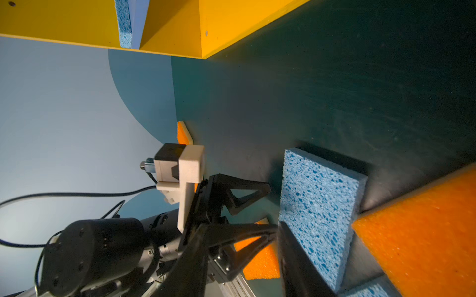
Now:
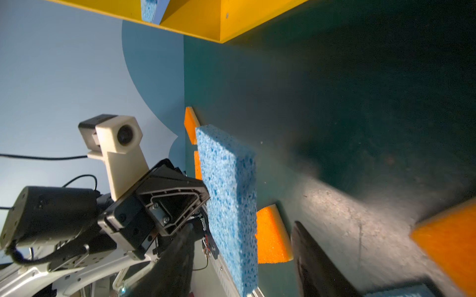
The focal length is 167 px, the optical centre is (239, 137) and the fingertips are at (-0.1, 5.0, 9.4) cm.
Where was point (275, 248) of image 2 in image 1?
[269, 264]
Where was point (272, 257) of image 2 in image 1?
[267, 272]
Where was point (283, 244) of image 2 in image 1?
[276, 260]
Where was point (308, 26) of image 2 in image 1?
[280, 42]
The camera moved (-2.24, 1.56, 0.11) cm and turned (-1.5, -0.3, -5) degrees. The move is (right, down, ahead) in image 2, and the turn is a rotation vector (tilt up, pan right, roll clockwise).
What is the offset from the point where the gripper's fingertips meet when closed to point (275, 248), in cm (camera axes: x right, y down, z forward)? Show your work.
Same point in image 1: (269, 264)
Lens distortion: small
Corrected for the turn = (269, 264) rotated by (1.5, 0.3, 5) degrees = (259, 259)
Shift in x = 259 - 275 = -16 px
Pixels from centre = 259 - 239 = 20 px
Depth = (focal length · move right - pixels from centre · move ahead) / shift = (167 · (-2.24) - 20 · 0.11) / (-16) = (-374.08 - 2.2) / (-16) = -376.28 / (-16) = 23.5 cm
Right of the camera ≈ 5.1 cm
Down from the camera ≈ 14.8 cm
From the fingertips = (right, down, depth) - fingertips = (5.1, 14.8, 23.5) - (-0.1, 5.0, 9.4) = (5.2, 9.8, 14.1) cm
Between the fingers? no
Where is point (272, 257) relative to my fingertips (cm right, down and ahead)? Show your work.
Same point in image 1: (267, 272)
Lens distortion: small
Corrected for the turn = (267, 272) rotated by (1.5, 0.3, 5) degrees = (256, 267)
Shift in x = 256 - 272 = -16 px
Pixels from centre = 256 - 239 = 17 px
Depth = (focal length · move right - pixels from centre · move ahead) / shift = (167 · (-2.24) - 17 · 0.11) / (-16) = (-374.08 - 1.87) / (-16) = -375.95 / (-16) = 23.5 cm
Right of the camera ≈ 4.7 cm
Down from the camera ≈ 15.9 cm
From the fingertips = (right, down, depth) - fingertips = (4.7, 15.9, 23.5) - (-0.1, 5.0, 9.4) = (4.8, 10.9, 14.1) cm
Between the fingers? no
